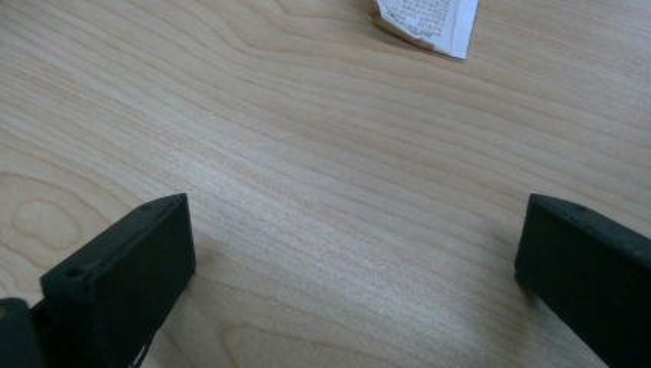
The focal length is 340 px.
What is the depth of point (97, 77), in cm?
13.0
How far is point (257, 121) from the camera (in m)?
0.12
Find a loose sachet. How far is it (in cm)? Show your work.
Location: (426, 19)
Edges: (384, 29), (472, 29)
Size in pixels = 472 − 384 = 88 px
Real size ≈ 3.7 cm
Distance = focal length × real size / size in pixels = 340 × 3.7 / 88 = 14.3 cm
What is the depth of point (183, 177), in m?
0.11
